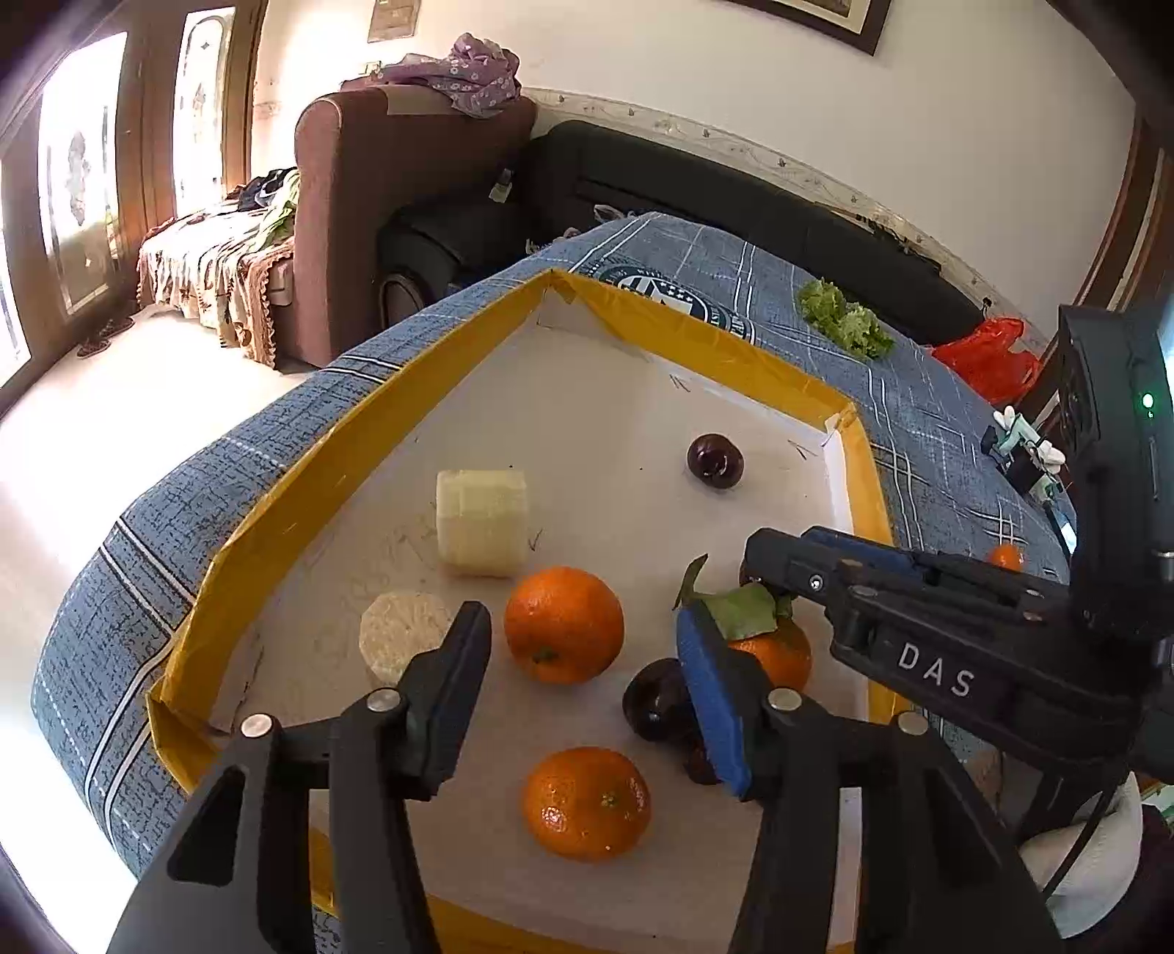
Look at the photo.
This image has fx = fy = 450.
Any idea how wide the big orange is in centimetres? Reply in plain English.
Answer: Width-wise, the big orange comes in at 3.6 cm.
Depth comparison between the yellow-rimmed tray and the big orange: which is farther? Reply in plain English.
Answer: Between the yellow-rimmed tray and the big orange, the object deeper in the scene is the yellow-rimmed tray.
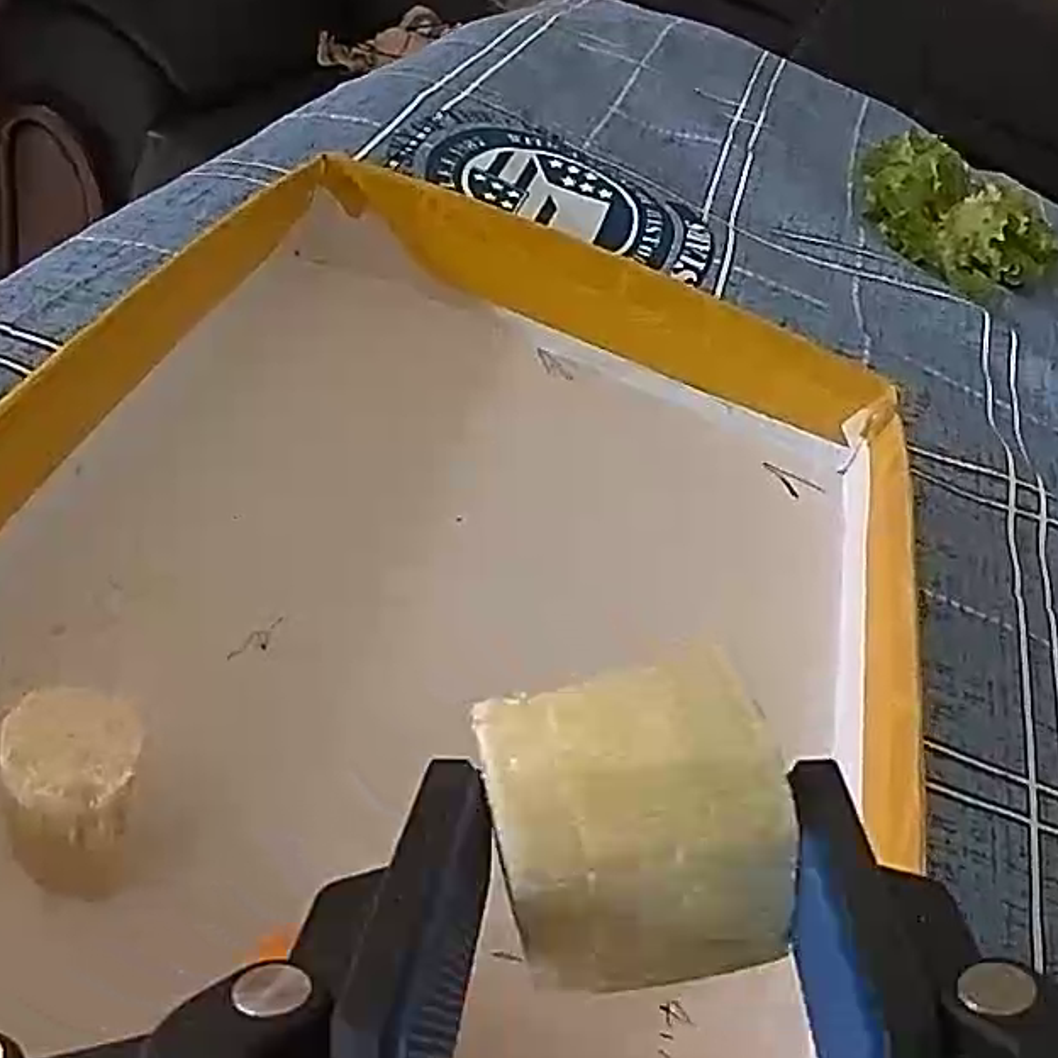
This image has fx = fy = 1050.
Any idea how wide the pale yellow-green fruit chunk is in centimetres? Reply in plain English.
Answer: Width-wise, the pale yellow-green fruit chunk comes in at 3.1 cm.
Depth comparison between the yellow-rimmed white tray and the pale yellow-green fruit chunk: which is farther? Reply in plain English.
Answer: Between the yellow-rimmed white tray and the pale yellow-green fruit chunk, the object deeper in the scene is the yellow-rimmed white tray.
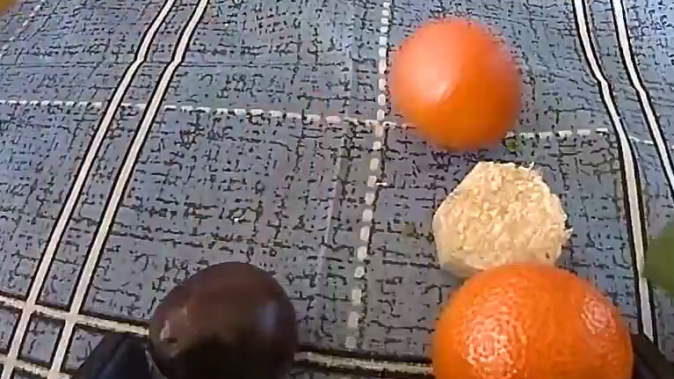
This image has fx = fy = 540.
Any idea how wide the blurred orange at (456, 82) is in centimetres? Reply in plain English.
Answer: Width-wise, the blurred orange at (456, 82) comes in at 3.5 cm.
Depth comparison between the big orange at (532, 352) and the blurred orange at (456, 82): which is farther? Reply in plain English.
Answer: Between the big orange at (532, 352) and the blurred orange at (456, 82), the object deeper in the scene is the blurred orange.
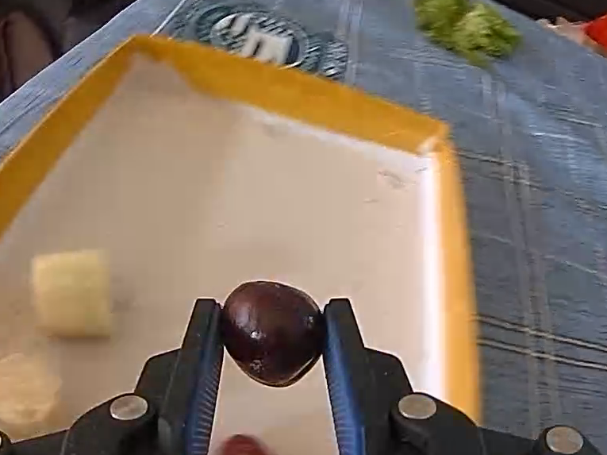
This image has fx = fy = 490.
Any idea how wide the dark plum is in centimetres? Reply in plain English.
Answer: Width-wise, the dark plum comes in at 2.6 cm.
Depth comparison between the yellow-rimmed tray and the dark plum: which is farther? Reply in plain English.
Answer: Between the yellow-rimmed tray and the dark plum, the object deeper in the scene is the yellow-rimmed tray.
